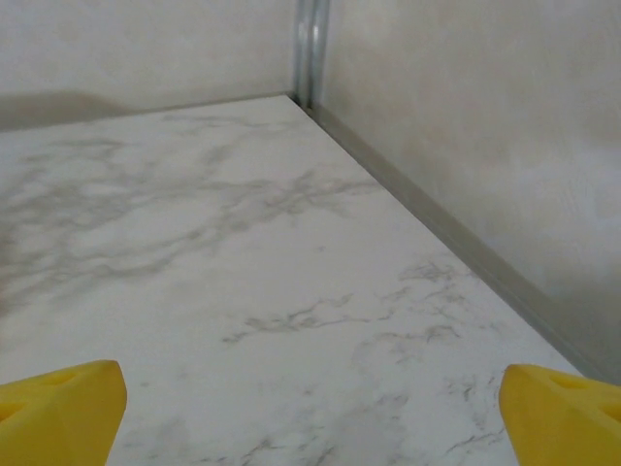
point-to-point distance the surface at x=389, y=351–the grey side wall located at x=485, y=127 - 21 centimeters
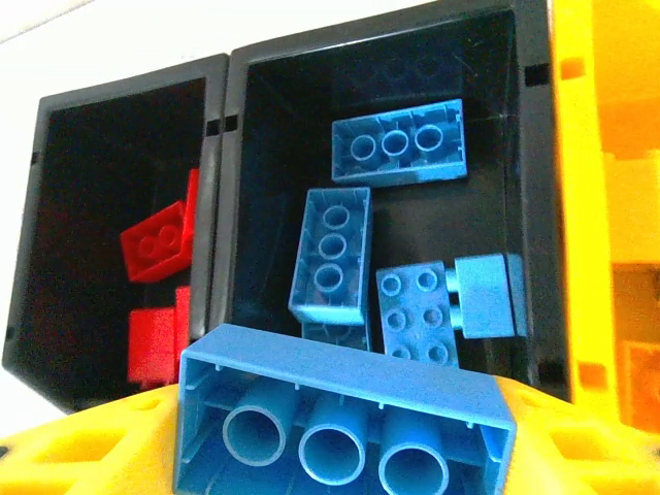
point-to-point distance the surface at x=345, y=116–the long blue brick located at x=340, y=403 - 16 centimeters
